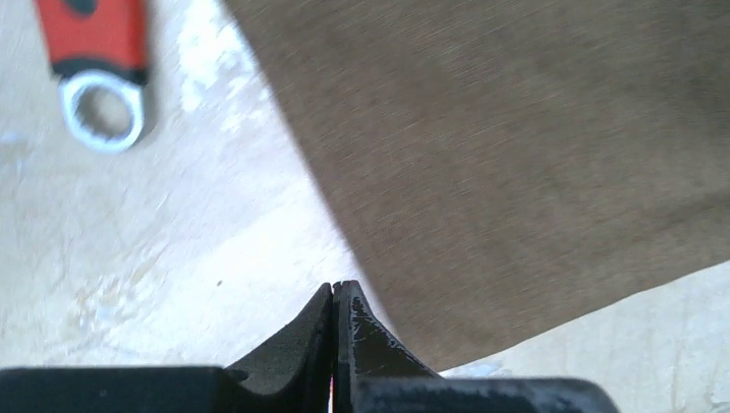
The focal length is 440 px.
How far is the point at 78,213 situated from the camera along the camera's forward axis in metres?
0.193

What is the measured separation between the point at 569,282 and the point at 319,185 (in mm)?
139

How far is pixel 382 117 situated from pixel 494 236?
80 millimetres

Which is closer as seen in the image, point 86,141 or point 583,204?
point 86,141

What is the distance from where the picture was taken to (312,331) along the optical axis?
0.321 ft

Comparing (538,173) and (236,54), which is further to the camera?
(538,173)

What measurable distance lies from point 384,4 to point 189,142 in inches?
3.83

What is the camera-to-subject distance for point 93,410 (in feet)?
0.104

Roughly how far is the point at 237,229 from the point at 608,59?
177mm

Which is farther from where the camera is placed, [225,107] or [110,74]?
[225,107]

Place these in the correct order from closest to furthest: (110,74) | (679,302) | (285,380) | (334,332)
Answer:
(285,380)
(334,332)
(110,74)
(679,302)

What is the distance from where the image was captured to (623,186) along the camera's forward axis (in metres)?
0.206

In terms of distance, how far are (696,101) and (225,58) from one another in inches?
7.96

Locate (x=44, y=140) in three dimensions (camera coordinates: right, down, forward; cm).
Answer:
(-13.3, -2.7, 18.0)

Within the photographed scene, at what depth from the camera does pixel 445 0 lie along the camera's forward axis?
0.560 feet

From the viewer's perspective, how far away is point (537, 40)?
0.178m

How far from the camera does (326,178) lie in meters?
0.195

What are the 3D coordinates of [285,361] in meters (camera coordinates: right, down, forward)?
(-0.015, 0.029, 0.080)

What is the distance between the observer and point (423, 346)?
235mm

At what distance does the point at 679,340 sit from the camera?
0.807ft

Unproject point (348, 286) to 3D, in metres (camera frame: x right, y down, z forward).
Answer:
(-0.005, 0.026, 0.139)

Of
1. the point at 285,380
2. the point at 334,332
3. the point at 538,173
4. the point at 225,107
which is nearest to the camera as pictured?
the point at 285,380

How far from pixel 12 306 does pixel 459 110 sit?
231 millimetres
